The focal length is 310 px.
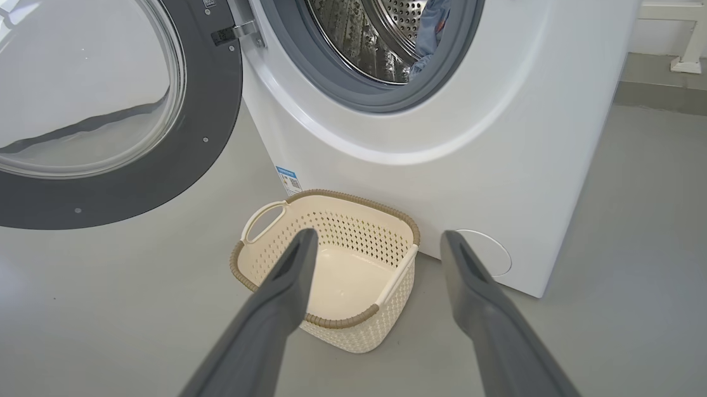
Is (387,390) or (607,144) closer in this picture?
(387,390)

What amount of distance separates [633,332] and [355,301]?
0.41 metres

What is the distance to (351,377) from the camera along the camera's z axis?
452mm

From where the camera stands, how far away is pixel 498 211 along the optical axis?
1.302ft

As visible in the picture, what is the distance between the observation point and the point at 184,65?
0.42 metres

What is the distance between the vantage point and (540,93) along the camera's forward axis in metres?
0.28

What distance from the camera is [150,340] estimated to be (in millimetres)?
583

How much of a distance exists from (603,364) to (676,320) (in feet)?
0.45

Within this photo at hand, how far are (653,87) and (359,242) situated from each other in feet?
2.94

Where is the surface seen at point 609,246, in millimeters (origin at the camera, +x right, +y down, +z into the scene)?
(448, 85, 521)

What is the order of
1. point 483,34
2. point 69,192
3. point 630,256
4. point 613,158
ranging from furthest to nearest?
1. point 613,158
2. point 630,256
3. point 69,192
4. point 483,34

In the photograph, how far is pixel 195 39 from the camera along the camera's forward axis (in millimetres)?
423

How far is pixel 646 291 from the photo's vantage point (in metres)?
0.45

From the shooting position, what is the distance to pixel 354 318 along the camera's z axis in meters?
0.38

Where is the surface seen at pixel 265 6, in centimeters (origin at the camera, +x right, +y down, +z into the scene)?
(-12.4, -27.3, 43.3)

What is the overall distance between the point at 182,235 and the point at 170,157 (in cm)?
38.8

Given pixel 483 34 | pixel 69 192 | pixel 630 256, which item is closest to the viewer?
pixel 483 34

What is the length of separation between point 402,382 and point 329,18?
573 mm

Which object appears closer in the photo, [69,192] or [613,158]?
[69,192]

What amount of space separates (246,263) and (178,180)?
16.8cm

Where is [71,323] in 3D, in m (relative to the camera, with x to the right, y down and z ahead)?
(-0.581, 0.258, 0.655)

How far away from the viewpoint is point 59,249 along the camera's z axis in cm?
86.5
